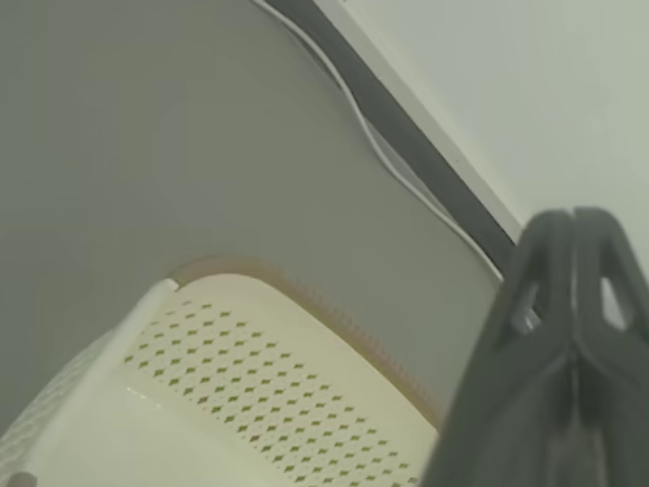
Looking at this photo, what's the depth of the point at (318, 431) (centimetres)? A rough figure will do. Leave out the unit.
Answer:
60
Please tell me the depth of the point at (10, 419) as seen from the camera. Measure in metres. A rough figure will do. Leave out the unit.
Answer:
0.55
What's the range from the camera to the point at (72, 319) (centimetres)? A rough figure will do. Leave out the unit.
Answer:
60
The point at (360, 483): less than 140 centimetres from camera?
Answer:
yes
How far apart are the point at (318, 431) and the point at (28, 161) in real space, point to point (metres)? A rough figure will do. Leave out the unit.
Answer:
0.28
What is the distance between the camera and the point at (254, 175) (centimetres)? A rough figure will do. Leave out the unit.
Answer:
76
